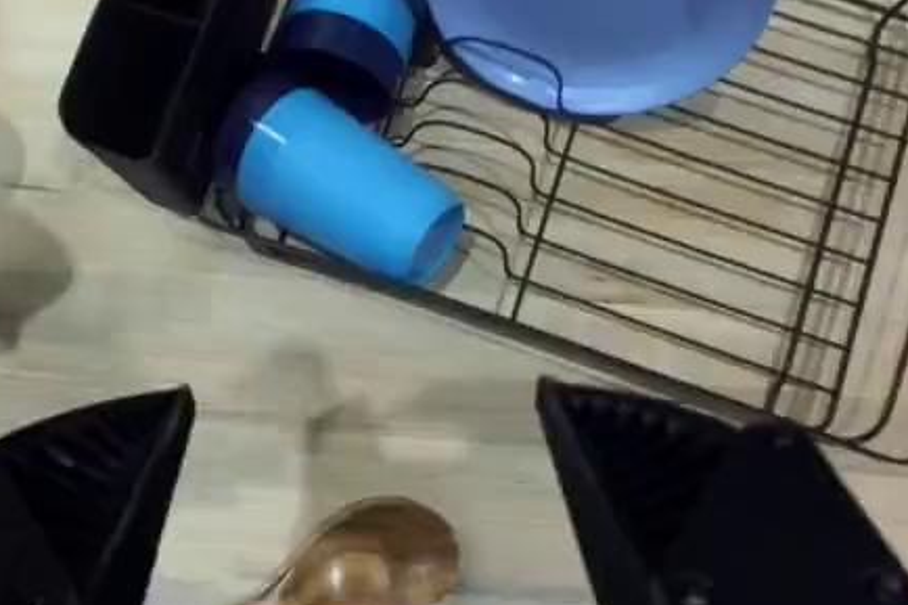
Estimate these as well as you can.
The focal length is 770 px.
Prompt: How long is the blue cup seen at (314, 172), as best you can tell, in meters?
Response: 0.131 m

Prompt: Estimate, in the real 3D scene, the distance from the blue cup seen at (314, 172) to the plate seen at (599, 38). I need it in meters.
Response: 0.188 m

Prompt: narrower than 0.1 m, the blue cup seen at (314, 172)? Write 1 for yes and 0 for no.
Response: 1

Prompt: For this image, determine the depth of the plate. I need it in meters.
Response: 0.431 m

